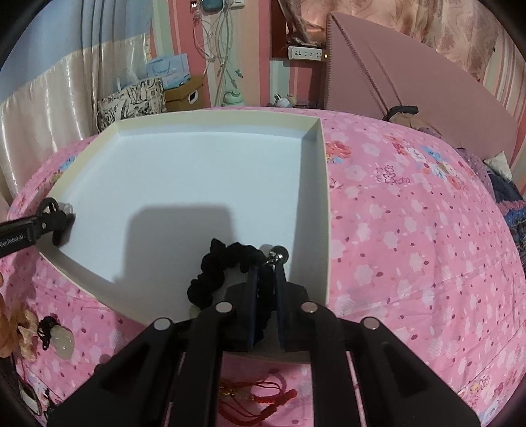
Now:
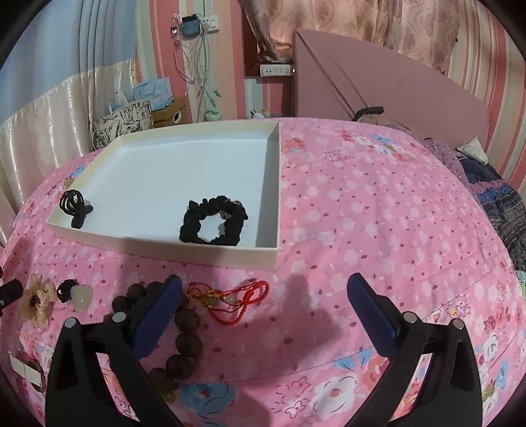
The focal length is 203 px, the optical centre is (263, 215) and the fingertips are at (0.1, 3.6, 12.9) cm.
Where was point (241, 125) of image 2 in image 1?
[270, 117]
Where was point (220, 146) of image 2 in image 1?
[241, 143]
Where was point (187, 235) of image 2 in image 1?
[199, 296]
